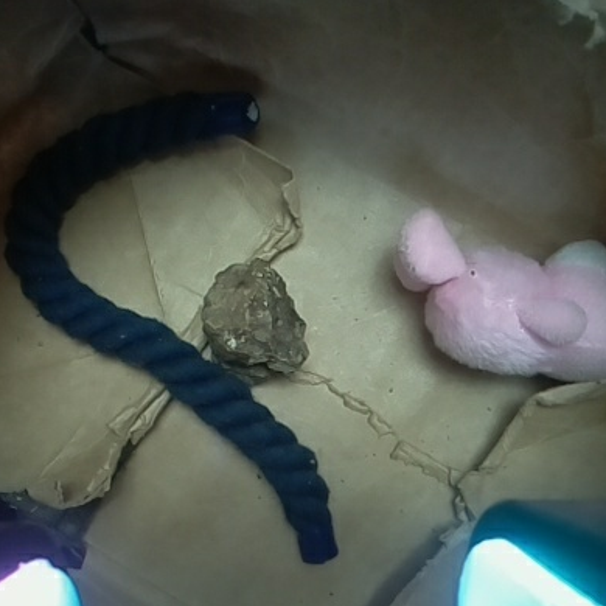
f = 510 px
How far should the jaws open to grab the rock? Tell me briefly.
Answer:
Something like 3.0 cm.
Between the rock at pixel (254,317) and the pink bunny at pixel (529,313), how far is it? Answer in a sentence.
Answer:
That's roughly 7.6 cm.
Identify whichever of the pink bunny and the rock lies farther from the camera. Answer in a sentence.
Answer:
My answer is the rock.
